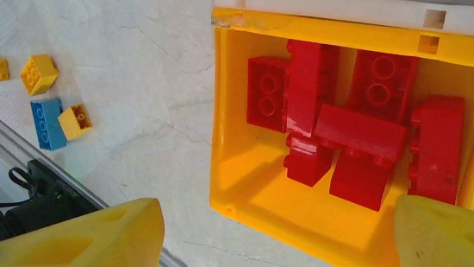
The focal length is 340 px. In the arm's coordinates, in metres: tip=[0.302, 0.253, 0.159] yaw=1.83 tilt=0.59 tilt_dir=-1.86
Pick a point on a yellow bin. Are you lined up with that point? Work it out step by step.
Yellow bin: at (252, 159)
Going straight down, the gripper lands at: (370, 125)
Gap right in the picture ~ -0.083 m
Gap up in the picture ~ -0.038 m
Picture right, in the arm's axes = (cos(yaw), sin(yaw)) = (cos(1.83), sin(1.83)) = (-0.256, 0.967)
Picture up, in the arm's axes = (-sin(yaw), cos(yaw)) = (-0.967, -0.256)
Move = gap right * picture right + gap up * picture up = -0.083 * (-0.256, 0.967) + (-0.038) * (-0.967, -0.256) = (0.058, -0.071) m
Target = tip + move = (0.302, 0.253) + (0.058, -0.071) = (0.360, 0.182) m
Length of the move = sqrt(0.058**2 + (-0.071)**2) = 0.092 m
Lined up (within 0.02 m)? 0.092 >= 0.02, so no
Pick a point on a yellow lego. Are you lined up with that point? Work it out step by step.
Yellow lego: at (39, 74)
Going straight down, the gripper lands at: (370, 125)
Gap right in the picture ~ -0.403 m
Gap up in the picture ~ 0.002 m
Picture right, in the arm's axes = (cos(yaw), sin(yaw)) = (cos(1.83), sin(1.83)) = (-0.256, 0.967)
Picture up, in the arm's axes = (-sin(yaw), cos(yaw)) = (-0.967, -0.256)
Move = gap right * picture right + gap up * picture up = -0.403 * (-0.256, 0.967) + 0.002 * (-0.967, -0.256) = (0.101, -0.390) m
Target = tip + move = (0.302, 0.253) + (0.101, -0.390) = (0.403, -0.137) m
Length of the move = sqrt(0.101**2 + (-0.390)**2) = 0.403 m
Lined up (within 0.02 m)? 0.403 >= 0.02, so no
